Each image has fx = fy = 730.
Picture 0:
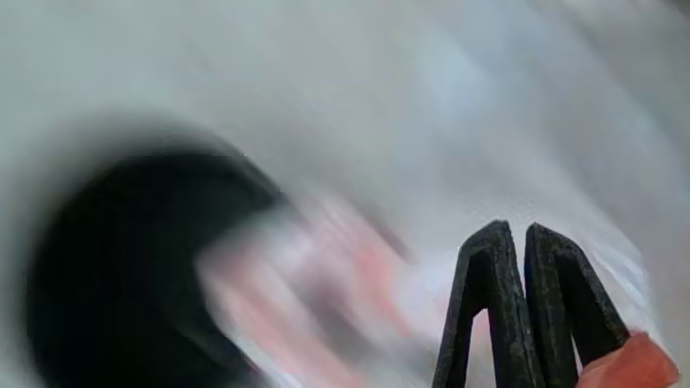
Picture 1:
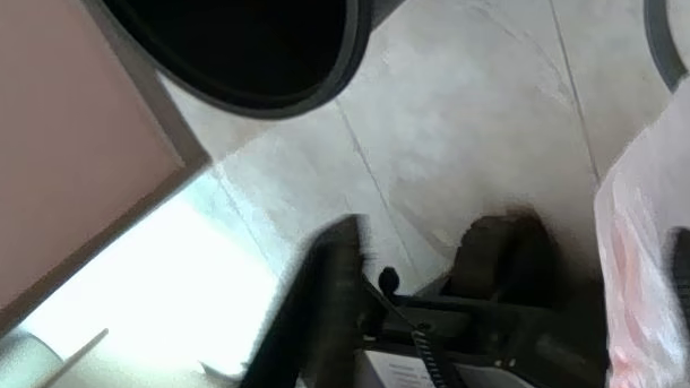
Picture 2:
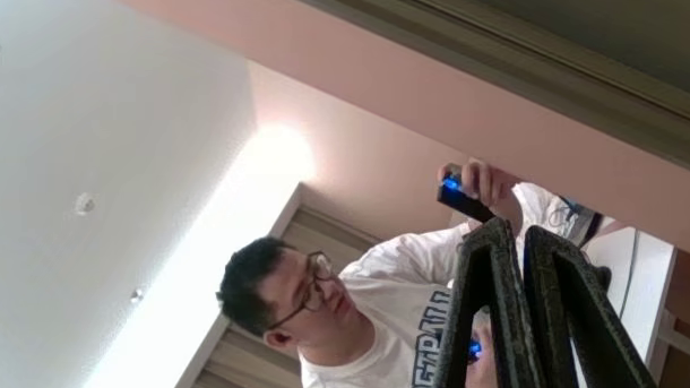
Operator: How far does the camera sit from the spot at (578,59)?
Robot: 38.9 in
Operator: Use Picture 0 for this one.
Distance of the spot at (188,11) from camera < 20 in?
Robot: no
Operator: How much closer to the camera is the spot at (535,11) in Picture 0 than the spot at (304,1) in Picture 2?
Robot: 5.8 in
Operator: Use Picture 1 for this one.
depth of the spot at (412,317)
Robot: 27.6 in
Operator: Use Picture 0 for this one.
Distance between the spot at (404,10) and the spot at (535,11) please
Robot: 6.5 in
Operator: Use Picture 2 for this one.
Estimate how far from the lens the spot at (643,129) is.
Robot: 38.1 in
